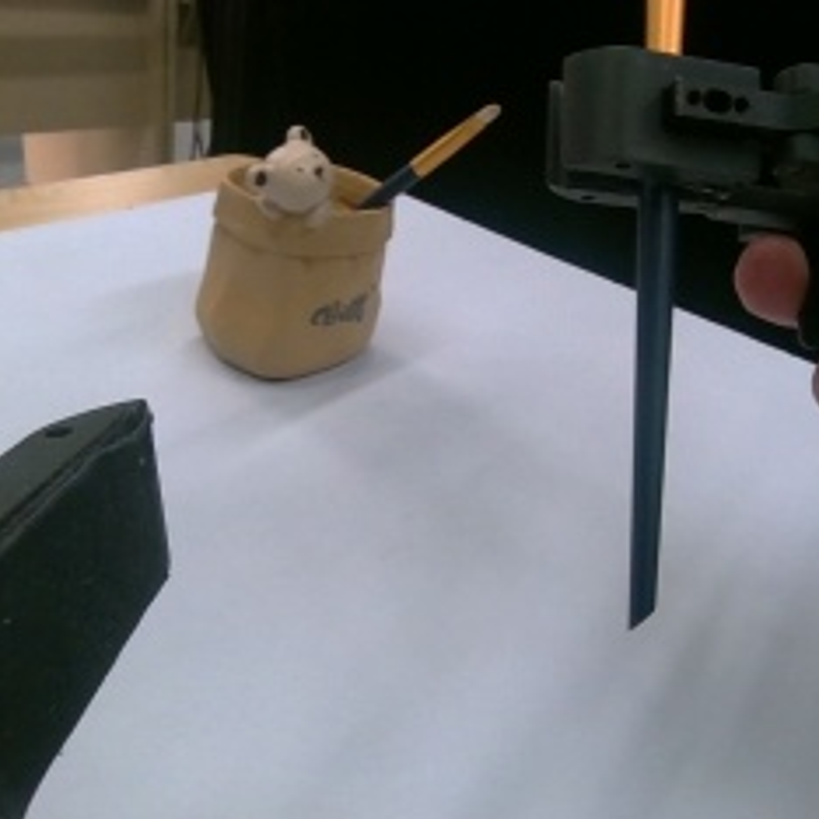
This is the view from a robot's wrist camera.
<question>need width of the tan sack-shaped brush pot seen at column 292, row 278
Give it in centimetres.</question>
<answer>7 centimetres</answer>
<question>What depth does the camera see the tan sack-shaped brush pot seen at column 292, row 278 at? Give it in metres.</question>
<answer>0.31 metres</answer>
